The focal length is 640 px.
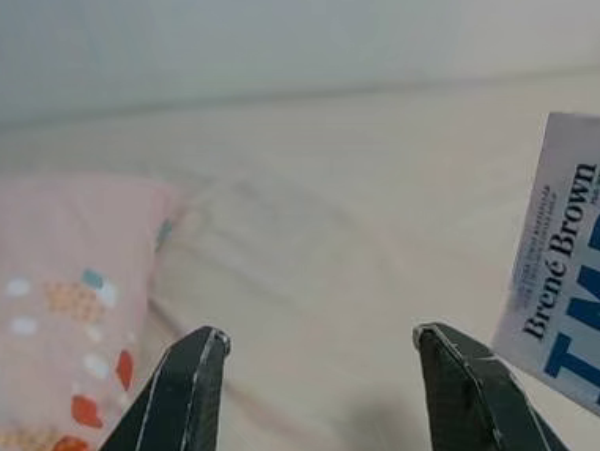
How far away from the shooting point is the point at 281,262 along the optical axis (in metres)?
0.76

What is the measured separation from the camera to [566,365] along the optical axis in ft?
1.14

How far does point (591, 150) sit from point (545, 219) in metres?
0.05

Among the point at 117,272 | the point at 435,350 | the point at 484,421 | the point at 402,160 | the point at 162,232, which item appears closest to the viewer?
the point at 484,421

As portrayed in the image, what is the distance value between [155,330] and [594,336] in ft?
1.50

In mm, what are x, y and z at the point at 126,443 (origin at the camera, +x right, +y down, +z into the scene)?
(-21, 27, 77)

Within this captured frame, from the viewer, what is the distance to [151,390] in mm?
87

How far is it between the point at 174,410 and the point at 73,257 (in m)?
0.56

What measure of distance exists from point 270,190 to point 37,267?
0.38 m

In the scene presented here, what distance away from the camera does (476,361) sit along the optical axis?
0.09 metres

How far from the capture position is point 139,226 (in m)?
0.71

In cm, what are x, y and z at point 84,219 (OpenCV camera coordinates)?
(-22.3, -0.5, 66.2)

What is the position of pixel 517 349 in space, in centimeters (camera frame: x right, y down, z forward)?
(12.7, 7.2, 38.0)

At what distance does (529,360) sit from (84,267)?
1.324 feet

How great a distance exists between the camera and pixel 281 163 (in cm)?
93.8

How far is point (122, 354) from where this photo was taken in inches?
21.27

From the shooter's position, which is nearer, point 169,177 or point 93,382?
point 93,382

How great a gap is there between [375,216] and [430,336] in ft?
2.38

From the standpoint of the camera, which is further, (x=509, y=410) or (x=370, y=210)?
(x=370, y=210)

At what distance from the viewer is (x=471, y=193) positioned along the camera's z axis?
86.5cm

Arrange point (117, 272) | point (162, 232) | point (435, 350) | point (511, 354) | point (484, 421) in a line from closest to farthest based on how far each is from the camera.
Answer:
point (484, 421), point (435, 350), point (511, 354), point (117, 272), point (162, 232)

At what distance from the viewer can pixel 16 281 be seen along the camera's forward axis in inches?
21.64

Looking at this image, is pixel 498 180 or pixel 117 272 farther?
pixel 498 180
